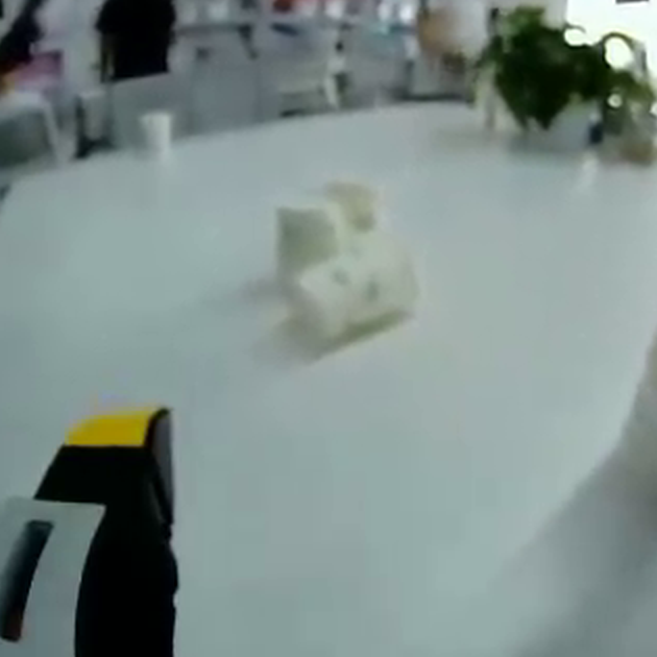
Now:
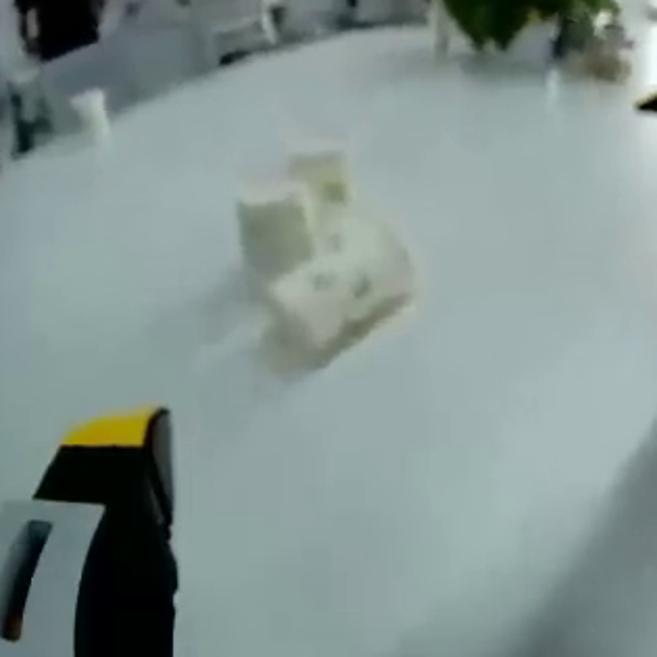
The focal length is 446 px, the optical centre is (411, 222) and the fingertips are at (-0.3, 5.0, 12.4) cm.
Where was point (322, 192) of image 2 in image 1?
[352, 220]
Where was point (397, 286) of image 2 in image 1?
[403, 301]
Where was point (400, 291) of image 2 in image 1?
[404, 307]
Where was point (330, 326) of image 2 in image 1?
[342, 321]
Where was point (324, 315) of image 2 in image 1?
[339, 309]
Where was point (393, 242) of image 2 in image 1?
[405, 257]
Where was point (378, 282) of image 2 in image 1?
[387, 292]
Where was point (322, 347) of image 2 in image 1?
[335, 337]
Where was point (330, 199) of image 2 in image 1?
[359, 227]
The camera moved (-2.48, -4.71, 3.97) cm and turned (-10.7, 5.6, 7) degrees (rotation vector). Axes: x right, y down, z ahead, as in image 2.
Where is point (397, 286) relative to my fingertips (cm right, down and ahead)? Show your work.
Match in image 1: (403, 301)
Lens distortion: small
Without the rotation = (403, 301) rotated by (10.7, -5.6, -7) degrees = (364, 220)
Parallax in y = 220 - 286 = -66 px
Pixels from centre = 220 - 222 = -2 px
Depth = (focal length * move down - pixels from centre * move ahead) / parallax = (446 * (-4.71) - (-2) * 3.97) / (-66) = (-2100.66 - (-7.94)) / (-66) = -2092.72 / (-66) = 31.7 cm
Right of the camera = (x - centre x) * depth / focal length = (397 - 411) * 31.7 / 446 = -1.0 cm
Down from the camera = (y - centre y) * depth / focal length = (286 - 222) * 31.7 / 446 = 4.5 cm
From the fingertips = (right, down, depth) - fingertips = (-1.0, 4.5, 31.7) - (-0.3, 5.0, 12.4) = (-0.7, -0.5, 19.3) cm
Between the fingers? no
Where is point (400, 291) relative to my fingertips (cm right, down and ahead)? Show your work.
Match in image 1: (404, 307)
Lens distortion: small
Without the rotation = (404, 307) rotated by (10.7, -5.6, -7) degrees = (366, 226)
Parallax in y = 226 - 291 = -65 px
Pixels from centre = 226 - 222 = 4 px
Depth = (focal length * move down - pixels from centre * move ahead) / parallax = (446 * (-4.71) - 4 * 3.97) / (-65) = (-2100.66 - 15.88) / (-65) = -2116.54 / (-65) = 32.6 cm
Right of the camera = (x - centre x) * depth / focal length = (400 - 411) * 32.6 / 446 = -0.8 cm
Down from the camera = (y - centre y) * depth / focal length = (291 - 222) * 32.6 / 446 = 5.0 cm
From the fingertips = (right, down, depth) - fingertips = (-0.8, 5.0, 32.6) - (-0.3, 5.0, 12.4) = (-0.5, 0.0, 20.2) cm
Between the fingers? no
